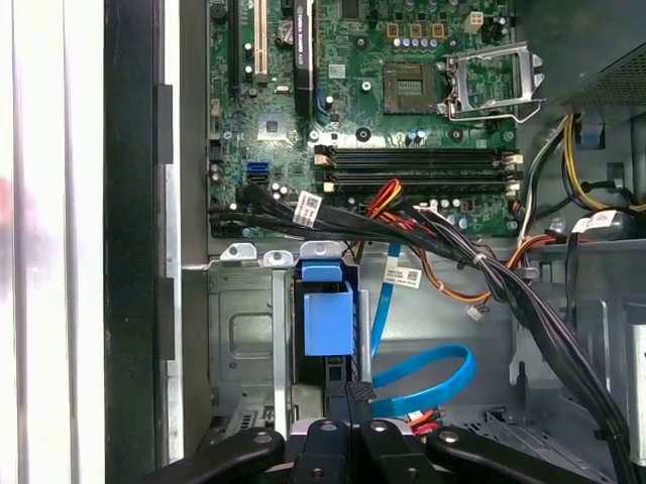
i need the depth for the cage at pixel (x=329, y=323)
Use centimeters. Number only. 17.0
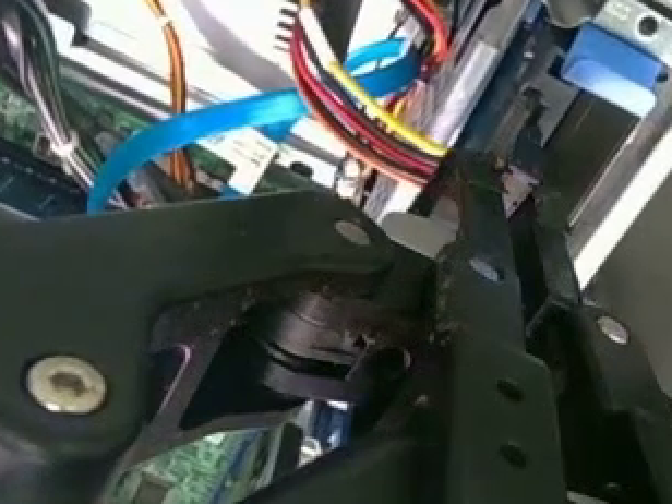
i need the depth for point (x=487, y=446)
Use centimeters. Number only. 7.9
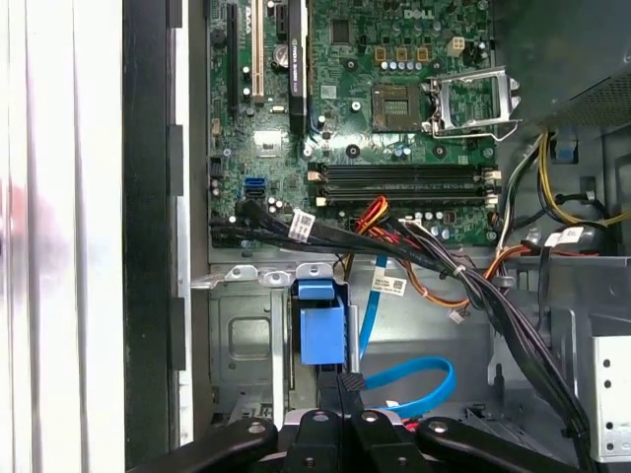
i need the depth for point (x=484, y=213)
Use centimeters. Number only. 33.6
